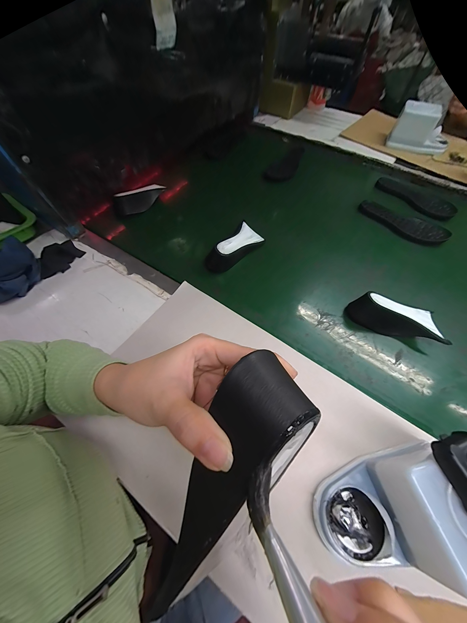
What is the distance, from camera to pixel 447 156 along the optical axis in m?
0.75

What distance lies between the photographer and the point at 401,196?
0.68m

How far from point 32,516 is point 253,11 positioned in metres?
1.11

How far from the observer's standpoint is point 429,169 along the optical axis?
0.72 m

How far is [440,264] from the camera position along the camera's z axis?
52.7 centimetres

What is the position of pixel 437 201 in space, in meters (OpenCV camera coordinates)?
(0.614, -0.331, 0.658)

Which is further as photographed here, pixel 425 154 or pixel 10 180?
pixel 425 154

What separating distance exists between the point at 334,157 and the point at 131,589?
1068mm

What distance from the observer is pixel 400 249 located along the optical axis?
21.78 inches

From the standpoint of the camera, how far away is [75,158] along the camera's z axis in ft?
1.88

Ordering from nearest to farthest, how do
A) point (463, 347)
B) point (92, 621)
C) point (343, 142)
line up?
point (92, 621) → point (463, 347) → point (343, 142)

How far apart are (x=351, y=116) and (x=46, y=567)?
4.454ft

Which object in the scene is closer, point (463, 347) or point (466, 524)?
point (466, 524)

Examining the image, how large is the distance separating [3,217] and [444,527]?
0.90 m

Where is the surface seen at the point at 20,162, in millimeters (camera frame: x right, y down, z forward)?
(-394, -275, 405)

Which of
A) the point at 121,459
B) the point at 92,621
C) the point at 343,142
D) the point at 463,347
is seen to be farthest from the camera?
the point at 343,142

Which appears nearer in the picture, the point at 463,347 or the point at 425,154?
the point at 463,347

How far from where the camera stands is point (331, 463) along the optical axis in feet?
1.01

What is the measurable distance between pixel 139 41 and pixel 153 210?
1.096ft

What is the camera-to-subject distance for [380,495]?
26.4 cm

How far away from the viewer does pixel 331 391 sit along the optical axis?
354 mm

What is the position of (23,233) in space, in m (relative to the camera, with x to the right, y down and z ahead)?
(-0.504, -0.188, 0.526)

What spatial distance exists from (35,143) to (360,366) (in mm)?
716
